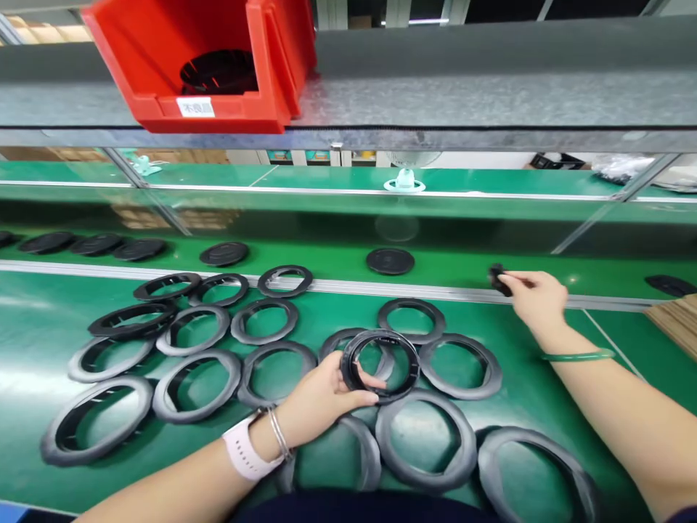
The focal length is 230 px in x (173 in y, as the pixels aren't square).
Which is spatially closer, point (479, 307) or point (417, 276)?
point (479, 307)

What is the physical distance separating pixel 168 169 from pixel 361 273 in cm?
147.4

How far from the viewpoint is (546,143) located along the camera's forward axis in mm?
237

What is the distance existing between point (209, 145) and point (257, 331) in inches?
14.99

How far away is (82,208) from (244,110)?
89.30 inches

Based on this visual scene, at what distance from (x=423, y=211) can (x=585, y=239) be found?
772 mm

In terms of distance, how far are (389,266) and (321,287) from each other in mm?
168

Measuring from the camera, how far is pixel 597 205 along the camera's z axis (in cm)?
87.7

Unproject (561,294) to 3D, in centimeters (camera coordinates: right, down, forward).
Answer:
(33.9, 7.0, 35.6)

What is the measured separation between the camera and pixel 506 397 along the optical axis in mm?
328

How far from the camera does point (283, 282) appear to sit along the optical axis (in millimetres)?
510

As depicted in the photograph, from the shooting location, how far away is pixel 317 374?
0.923 ft

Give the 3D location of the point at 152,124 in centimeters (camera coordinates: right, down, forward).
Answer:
(-21.0, -19.4, 24.4)

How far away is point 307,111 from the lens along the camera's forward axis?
0.979ft

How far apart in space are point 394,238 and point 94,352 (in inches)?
41.07

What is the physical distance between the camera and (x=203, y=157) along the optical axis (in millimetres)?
1619

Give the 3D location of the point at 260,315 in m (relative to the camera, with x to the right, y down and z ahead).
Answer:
(-0.171, 0.141, 0.444)

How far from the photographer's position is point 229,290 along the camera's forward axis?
0.514m

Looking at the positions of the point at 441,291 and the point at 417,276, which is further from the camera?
the point at 417,276

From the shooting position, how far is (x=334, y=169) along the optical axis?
7.630 ft
